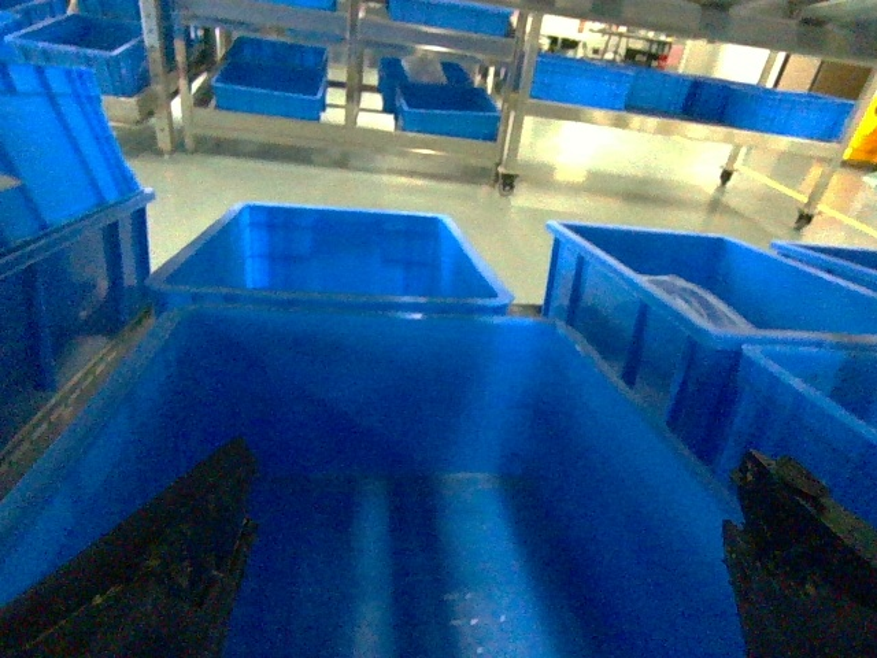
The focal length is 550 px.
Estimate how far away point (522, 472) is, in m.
0.509
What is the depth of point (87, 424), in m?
0.276
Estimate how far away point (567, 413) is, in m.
0.436
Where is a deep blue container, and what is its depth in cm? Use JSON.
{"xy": [288, 257], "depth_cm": 85.4}
